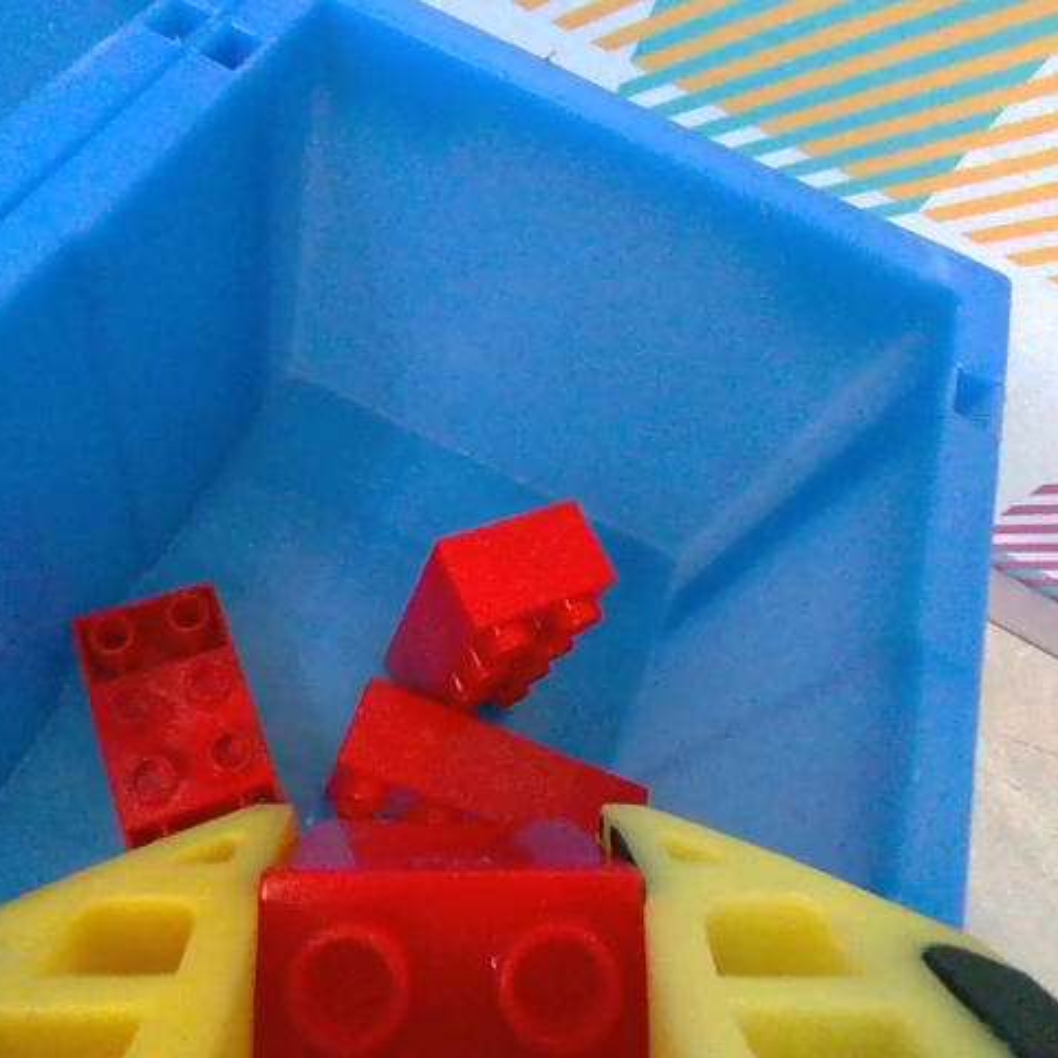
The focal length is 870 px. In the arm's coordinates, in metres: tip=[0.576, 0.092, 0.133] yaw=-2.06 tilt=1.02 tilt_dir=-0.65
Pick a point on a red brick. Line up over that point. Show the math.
Red brick: at (448, 959)
Where the gripper would land: (446, 858)
Error right in the image ≈ -0.005 m
Error up in the image ≈ -0.012 m
Image right, in the arm's axes = (cos(yaw), sin(yaw)) = (cos(-2.06), sin(-2.06)) = (-0.470, -0.883)
Image up, in the arm's axes = (-sin(yaw), cos(yaw)) = (0.883, -0.470)
Move = error right × image right + error up × image up = -0.005 × (-0.470, -0.883) + (-0.012) × (0.883, -0.470) = (-0.008, 0.010) m
Target = tip + move = (0.576, 0.092) + (-0.008, 0.010) = (0.568, 0.102) m
Length of the move = √((-0.008)² + 0.010²) = 0.013 m
Lined up to begin with (within 0.02 m)? 0.013 < 0.02, so yes
